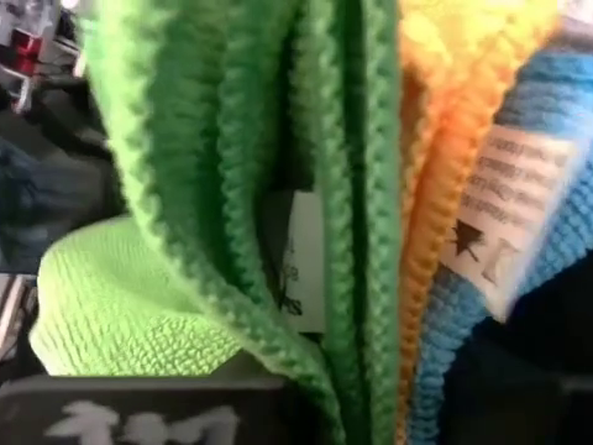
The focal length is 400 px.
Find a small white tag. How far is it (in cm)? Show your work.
Pixel: (300, 276)
Edge pixels: (301, 192), (303, 331)
Span in the image = sqrt((303 - 301)^2 + (331 - 192)^2) = 139 px
Physical span: about 2.6 cm
Distance = focal length * physical span / span in the image = 400 * 2.6 / 139 = 7.5 cm
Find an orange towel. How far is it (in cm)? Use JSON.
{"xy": [471, 38], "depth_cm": 7.3}
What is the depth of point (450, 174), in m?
0.075
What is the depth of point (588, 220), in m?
0.076
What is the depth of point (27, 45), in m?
1.599
